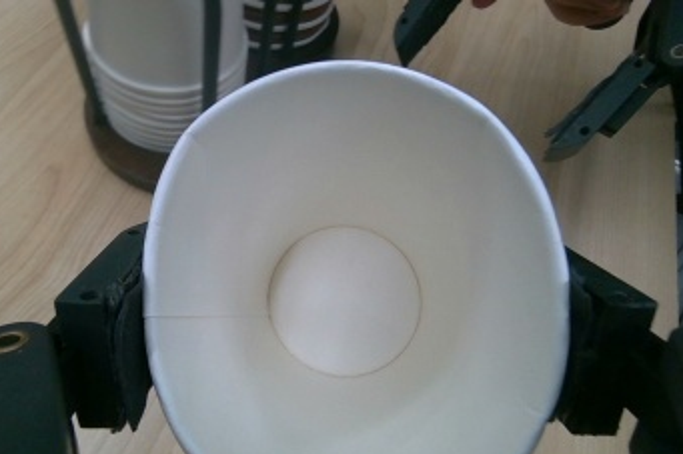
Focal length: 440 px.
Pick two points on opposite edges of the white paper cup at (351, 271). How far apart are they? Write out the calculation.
True size ≈ 7.1 cm
Endpoints: (145, 271), (567, 271)
Apparent size = 567 − 145 = 422 px
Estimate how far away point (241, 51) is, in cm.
20.6
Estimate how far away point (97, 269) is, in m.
0.074
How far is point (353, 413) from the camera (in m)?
0.092
